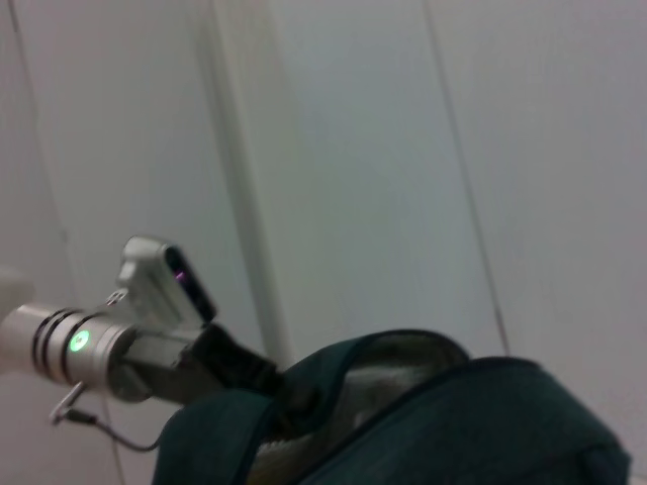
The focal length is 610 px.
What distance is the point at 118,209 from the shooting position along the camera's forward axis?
4.585ft

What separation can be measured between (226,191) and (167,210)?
0.14m

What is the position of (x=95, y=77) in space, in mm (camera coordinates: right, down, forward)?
(-529, -379, 1393)

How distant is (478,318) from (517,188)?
0.17 m

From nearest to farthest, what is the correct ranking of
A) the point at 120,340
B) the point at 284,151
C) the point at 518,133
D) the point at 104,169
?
the point at 120,340, the point at 518,133, the point at 284,151, the point at 104,169

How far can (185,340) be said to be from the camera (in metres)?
0.42

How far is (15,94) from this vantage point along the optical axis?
1373 mm

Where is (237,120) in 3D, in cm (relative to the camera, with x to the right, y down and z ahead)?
(-21.3, -28.5, 140.4)

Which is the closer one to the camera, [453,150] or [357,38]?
[453,150]

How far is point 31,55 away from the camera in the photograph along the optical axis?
1377 millimetres

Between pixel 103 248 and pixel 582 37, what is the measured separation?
1165mm

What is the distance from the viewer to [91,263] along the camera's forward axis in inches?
54.80

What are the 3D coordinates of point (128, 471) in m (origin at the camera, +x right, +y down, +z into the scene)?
(-0.468, 0.526, 1.435)

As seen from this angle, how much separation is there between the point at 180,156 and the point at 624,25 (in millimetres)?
1109

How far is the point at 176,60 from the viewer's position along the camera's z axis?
4.630ft

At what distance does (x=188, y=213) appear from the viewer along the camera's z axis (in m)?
1.42

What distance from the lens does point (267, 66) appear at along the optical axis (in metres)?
1.16

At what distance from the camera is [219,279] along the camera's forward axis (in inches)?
56.26

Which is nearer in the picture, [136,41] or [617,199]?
[617,199]

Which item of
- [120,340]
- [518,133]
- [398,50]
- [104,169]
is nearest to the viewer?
[120,340]

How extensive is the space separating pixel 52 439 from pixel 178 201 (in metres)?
0.60

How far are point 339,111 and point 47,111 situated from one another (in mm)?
831
